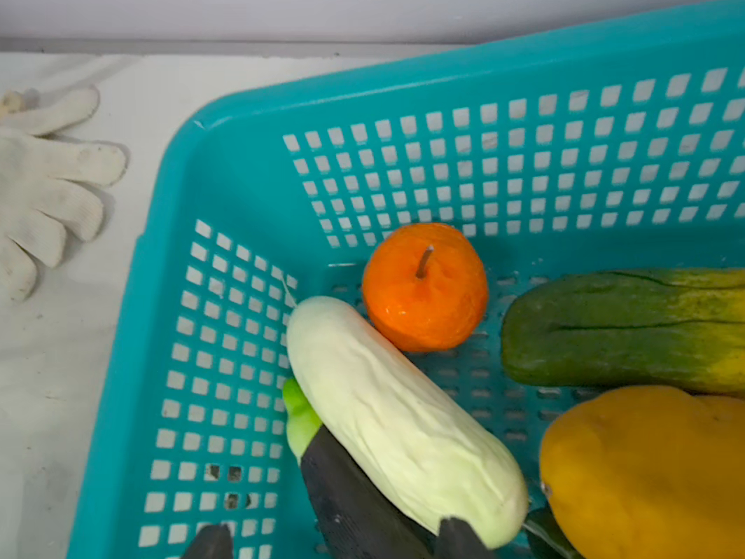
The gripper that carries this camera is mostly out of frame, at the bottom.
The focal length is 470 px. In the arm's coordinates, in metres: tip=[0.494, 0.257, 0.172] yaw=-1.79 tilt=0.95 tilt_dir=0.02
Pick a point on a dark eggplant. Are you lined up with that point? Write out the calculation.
Dark eggplant: pixel (363, 518)
Where the gripper would land, going straight down: (415, 528)
Gap right in the picture ≈ -0.020 m
Gap up in the picture ≈ 0.005 m
Picture right, in the arm's axes = (cos(yaw), sin(yaw)) = (cos(-1.79), sin(-1.79)) = (-0.217, -0.976)
Picture up, in the arm's axes = (-sin(yaw), cos(yaw)) = (0.976, -0.217)
Move = gap right × picture right + gap up × picture up = -0.020 × (-0.217, -0.976) + 0.005 × (0.976, -0.217) = (0.009, 0.018) m
Target = tip + move = (0.494, 0.257) + (0.009, 0.018) = (0.503, 0.275) m
Length of the move = √(0.009² + 0.018²) = 0.02012 m
Lined up (within 0.02 m)? 0.02012 ≥ 0.02, so no
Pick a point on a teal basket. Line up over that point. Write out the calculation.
Teal basket: pixel (608, 159)
Where the gripper would land, going straight down: (415, 528)
Gap right in the picture ≈ 0.096 m
Gap up in the picture ≈ 0.129 m
Picture right, in the arm's axes = (cos(yaw), sin(yaw)) = (cos(-1.79), sin(-1.79)) = (-0.217, -0.976)
Picture up, in the arm's axes = (-sin(yaw), cos(yaw)) = (0.976, -0.217)
Move = gap right × picture right + gap up × picture up = 0.096 × (-0.217, -0.976) + 0.129 × (0.976, -0.217) = (0.105, -0.122) m
Target = tip + move = (0.494, 0.257) + (0.105, -0.122) = (0.599, 0.135) m
Length of the move = √(0.105² + (-0.122)²) = 0.161 m
Lined up before moving (within 0.02 m)? 0.161 ≥ 0.02, so no
